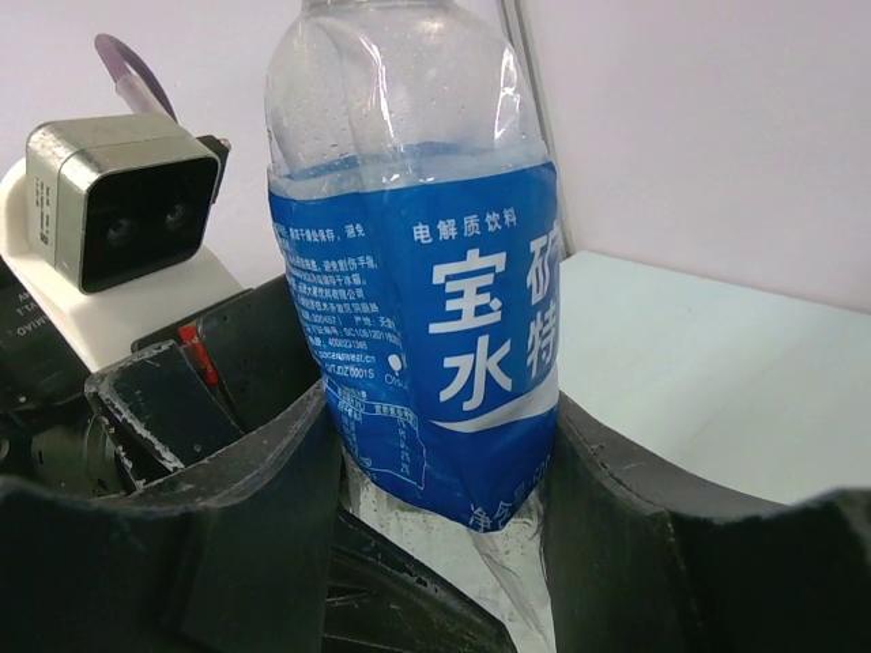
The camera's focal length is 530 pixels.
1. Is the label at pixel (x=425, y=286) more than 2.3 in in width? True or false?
False.
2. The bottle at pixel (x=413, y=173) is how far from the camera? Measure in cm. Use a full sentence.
The distance between the lens and the bottle at pixel (x=413, y=173) is 8.0 cm.
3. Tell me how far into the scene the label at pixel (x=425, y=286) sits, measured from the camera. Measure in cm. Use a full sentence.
From the viewpoint of this photo, the label at pixel (x=425, y=286) is 8.4 cm away.
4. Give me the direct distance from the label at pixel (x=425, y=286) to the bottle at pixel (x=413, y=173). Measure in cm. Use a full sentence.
The actual distance between the label at pixel (x=425, y=286) and the bottle at pixel (x=413, y=173) is close to 1.7 cm.
